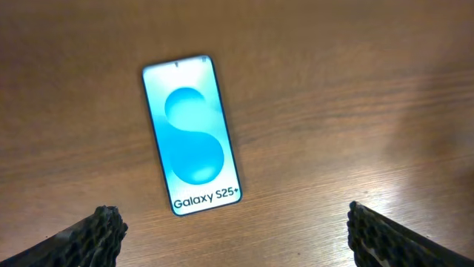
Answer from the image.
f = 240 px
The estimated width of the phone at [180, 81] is 7 cm.
